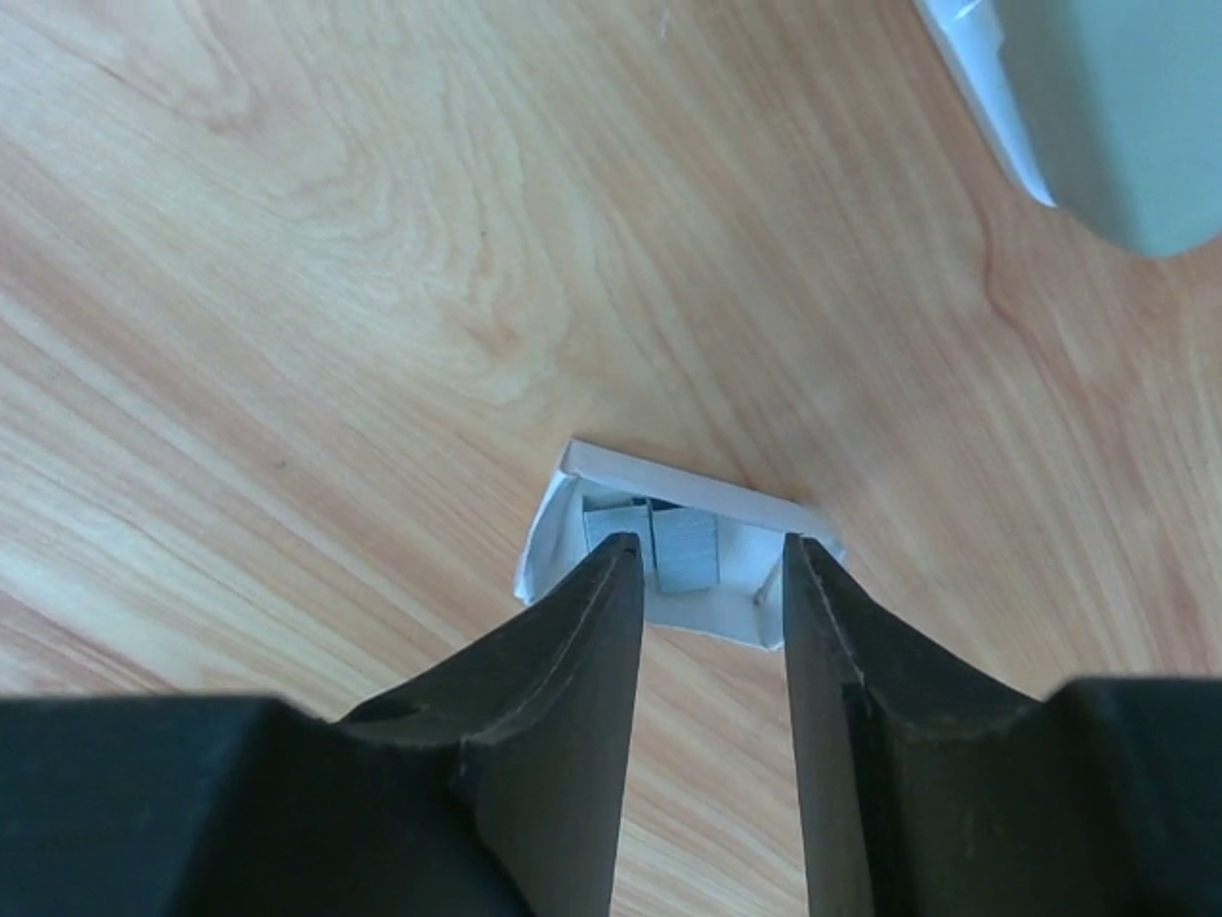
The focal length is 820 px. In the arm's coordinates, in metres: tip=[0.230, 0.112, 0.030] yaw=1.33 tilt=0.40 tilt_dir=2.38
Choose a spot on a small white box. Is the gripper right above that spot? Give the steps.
Small white box: pixel (736, 610)
Where the gripper would land: (670, 514)
Error right in the image ≈ 0.012 m
Error up in the image ≈ -0.024 m
Image right, in the arm's axes = (cos(yaw), sin(yaw)) = (cos(1.33), sin(1.33)) = (0.238, 0.971)
Image up, in the arm's axes = (-sin(yaw), cos(yaw)) = (-0.971, 0.238)
Move = error right × image right + error up × image up = 0.012 × (0.238, 0.971) + (-0.024) × (-0.971, 0.238) = (0.026, 0.006) m
Goal = tip + move = (0.230, 0.112) + (0.026, 0.006) = (0.256, 0.118) m
Length of the move = √(0.026² + 0.006²) = 0.027 m
Lined up (within 0.02 m)? 0.027 ≥ 0.02, so no
